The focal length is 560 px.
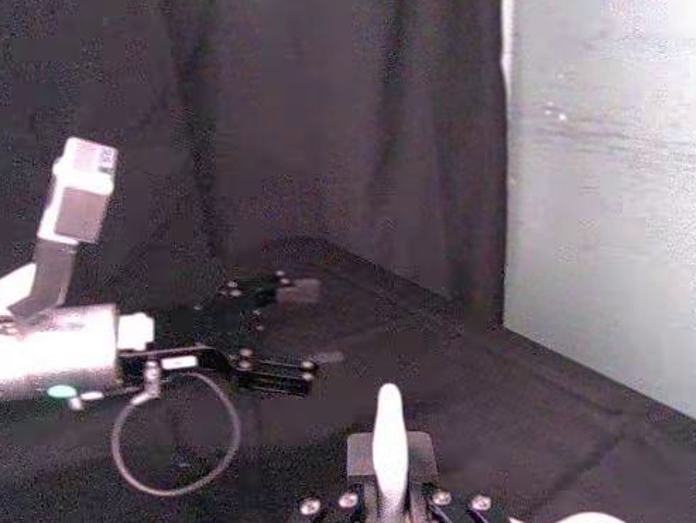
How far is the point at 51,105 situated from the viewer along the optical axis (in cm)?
72.1

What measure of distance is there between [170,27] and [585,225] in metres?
0.668

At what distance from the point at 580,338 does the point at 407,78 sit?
50.6cm

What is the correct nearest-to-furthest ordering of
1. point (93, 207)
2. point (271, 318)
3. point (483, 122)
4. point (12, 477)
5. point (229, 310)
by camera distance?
point (93, 207), point (229, 310), point (12, 477), point (271, 318), point (483, 122)

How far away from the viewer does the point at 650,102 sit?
0.713 metres

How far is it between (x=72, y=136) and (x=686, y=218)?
2.701 feet

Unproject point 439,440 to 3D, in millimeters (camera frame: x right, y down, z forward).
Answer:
(76, 147, 462)

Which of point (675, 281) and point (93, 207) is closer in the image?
point (93, 207)

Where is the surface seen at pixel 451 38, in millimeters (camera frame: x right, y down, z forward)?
(160, -345, 847)

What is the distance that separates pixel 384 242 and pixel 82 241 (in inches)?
27.83

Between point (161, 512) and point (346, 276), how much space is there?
427 mm

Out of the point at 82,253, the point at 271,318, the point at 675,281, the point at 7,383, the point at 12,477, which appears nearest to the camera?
the point at 7,383

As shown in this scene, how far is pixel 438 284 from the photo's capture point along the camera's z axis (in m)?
1.012

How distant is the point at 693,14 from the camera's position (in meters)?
0.644

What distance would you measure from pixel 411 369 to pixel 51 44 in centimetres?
60.0

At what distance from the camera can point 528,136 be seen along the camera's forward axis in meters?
0.888

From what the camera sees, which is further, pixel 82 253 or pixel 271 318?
pixel 82 253

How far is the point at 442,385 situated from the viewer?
1.727 ft

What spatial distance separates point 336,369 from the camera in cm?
56.5

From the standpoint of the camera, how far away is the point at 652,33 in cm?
68.6

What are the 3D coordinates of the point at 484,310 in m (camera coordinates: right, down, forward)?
(0.246, 0.087, 0.998)

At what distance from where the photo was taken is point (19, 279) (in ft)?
1.101

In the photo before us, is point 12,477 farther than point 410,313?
No
